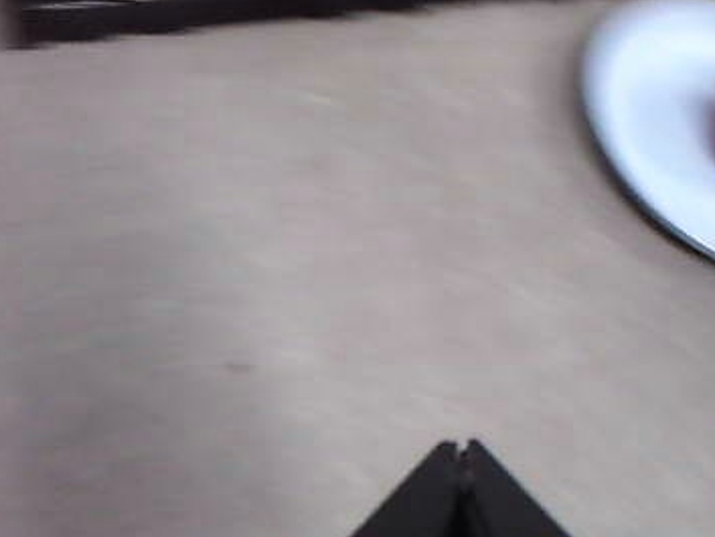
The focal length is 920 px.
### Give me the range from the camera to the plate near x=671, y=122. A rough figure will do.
21 inches

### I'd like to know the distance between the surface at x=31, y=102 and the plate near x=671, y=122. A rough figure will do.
14 inches

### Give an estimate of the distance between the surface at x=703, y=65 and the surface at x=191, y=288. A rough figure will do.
14 inches

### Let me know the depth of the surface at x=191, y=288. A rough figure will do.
17 inches

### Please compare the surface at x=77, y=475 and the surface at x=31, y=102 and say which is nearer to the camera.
the surface at x=77, y=475

